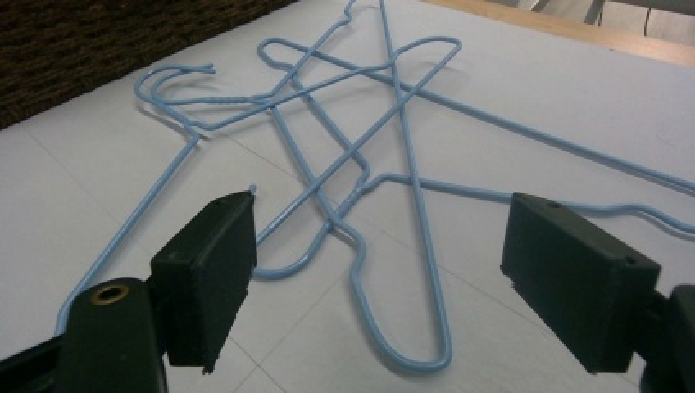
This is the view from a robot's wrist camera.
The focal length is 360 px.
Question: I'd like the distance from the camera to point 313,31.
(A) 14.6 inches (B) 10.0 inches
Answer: (A) 14.6 inches

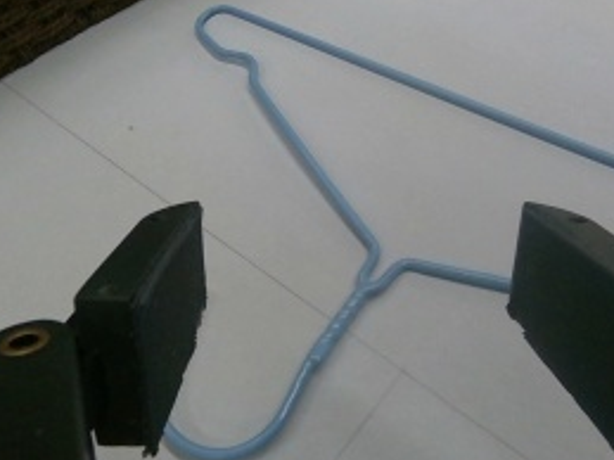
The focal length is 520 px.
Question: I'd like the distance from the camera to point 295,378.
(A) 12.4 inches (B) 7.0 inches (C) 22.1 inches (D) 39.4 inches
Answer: (B) 7.0 inches

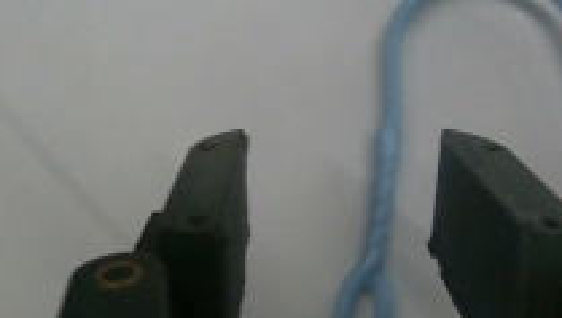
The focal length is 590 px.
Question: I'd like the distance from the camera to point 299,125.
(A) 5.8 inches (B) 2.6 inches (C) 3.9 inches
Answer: (A) 5.8 inches

